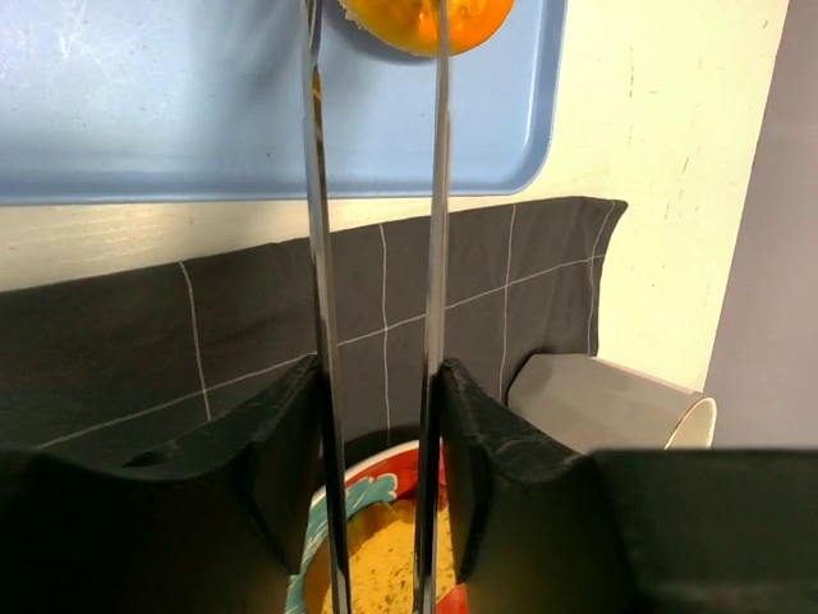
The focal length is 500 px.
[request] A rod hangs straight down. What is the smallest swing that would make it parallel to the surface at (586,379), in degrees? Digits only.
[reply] 3
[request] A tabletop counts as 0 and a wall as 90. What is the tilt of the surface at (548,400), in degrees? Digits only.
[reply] 85
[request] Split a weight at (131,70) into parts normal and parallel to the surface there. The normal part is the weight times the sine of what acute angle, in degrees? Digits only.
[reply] 90
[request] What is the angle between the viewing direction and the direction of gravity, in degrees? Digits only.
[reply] 43
